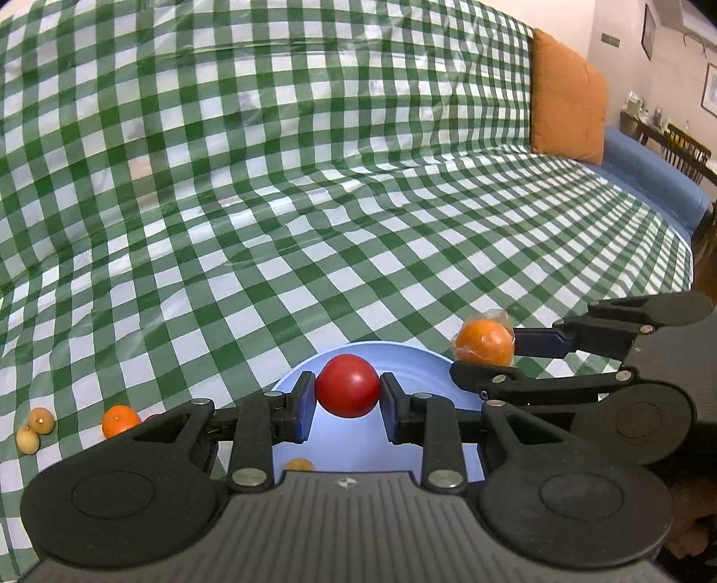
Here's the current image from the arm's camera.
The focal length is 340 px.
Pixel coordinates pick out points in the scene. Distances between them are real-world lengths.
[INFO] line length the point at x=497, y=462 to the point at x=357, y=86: 601 mm
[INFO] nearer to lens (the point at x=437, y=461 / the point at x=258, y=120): the point at x=437, y=461
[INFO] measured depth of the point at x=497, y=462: 70 mm
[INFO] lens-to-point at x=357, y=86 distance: 504 mm
